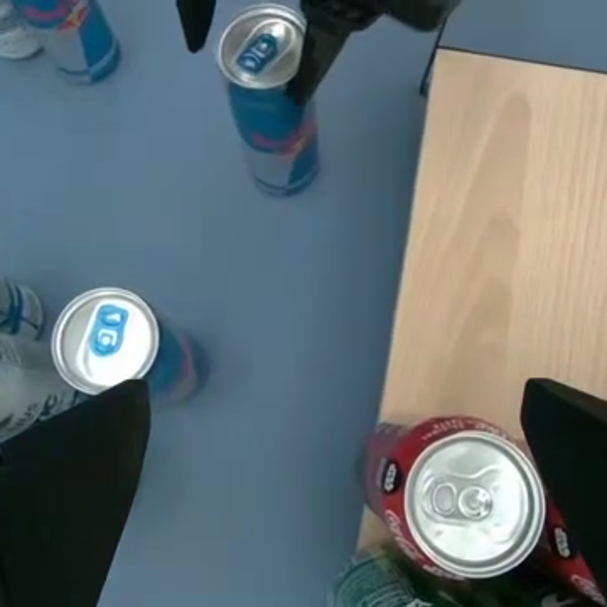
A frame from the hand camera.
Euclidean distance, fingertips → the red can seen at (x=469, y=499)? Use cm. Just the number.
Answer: 13.0
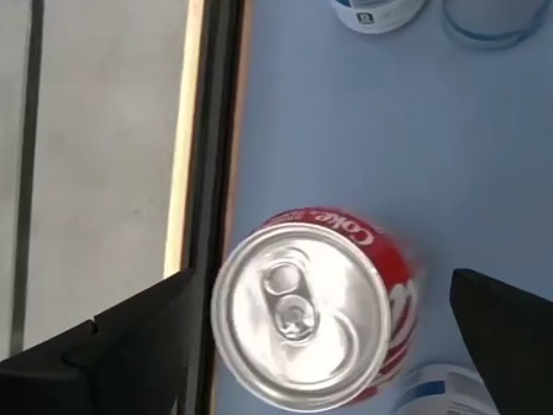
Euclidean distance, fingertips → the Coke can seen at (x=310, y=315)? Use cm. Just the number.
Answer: 0.9
